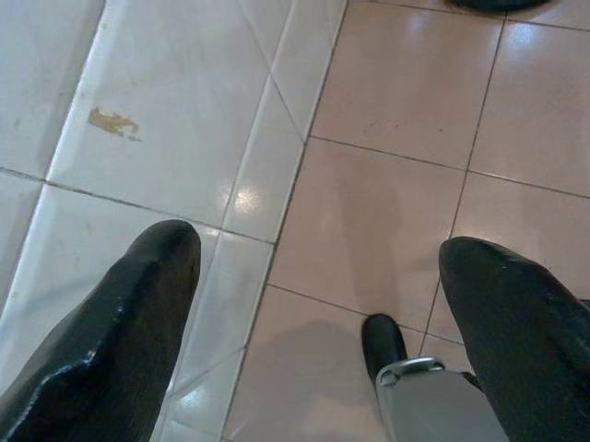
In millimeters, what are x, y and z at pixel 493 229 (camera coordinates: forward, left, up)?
(649, -339, -17)

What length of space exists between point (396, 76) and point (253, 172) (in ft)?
1.26

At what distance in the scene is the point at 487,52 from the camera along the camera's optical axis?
2.303 ft

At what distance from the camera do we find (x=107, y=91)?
24.0 centimetres

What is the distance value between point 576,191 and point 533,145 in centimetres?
10.5

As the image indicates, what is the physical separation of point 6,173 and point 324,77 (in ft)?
2.10

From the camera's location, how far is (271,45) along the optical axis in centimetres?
49.3

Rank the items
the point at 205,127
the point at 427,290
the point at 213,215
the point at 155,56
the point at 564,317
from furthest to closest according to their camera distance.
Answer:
the point at 427,290 → the point at 213,215 → the point at 205,127 → the point at 155,56 → the point at 564,317

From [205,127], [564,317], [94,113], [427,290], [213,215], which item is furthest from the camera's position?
[427,290]

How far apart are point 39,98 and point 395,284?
0.59 m

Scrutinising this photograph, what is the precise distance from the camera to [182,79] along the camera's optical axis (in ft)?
1.04

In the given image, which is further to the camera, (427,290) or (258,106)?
(427,290)

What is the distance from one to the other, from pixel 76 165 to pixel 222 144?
198mm

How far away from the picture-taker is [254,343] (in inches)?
27.46

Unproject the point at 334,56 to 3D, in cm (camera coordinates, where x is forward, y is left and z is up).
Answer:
(75.2, -7.2, 32.8)

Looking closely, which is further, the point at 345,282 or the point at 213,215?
the point at 345,282

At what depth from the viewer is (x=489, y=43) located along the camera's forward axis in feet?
2.31

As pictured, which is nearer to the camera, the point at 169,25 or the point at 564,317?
the point at 564,317

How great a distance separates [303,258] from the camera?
0.70 meters

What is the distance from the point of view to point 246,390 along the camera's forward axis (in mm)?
692

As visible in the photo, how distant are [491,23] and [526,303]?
2.686 ft

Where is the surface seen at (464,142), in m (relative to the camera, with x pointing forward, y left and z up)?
(0.682, -0.302, 0.142)

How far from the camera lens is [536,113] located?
2.194 ft
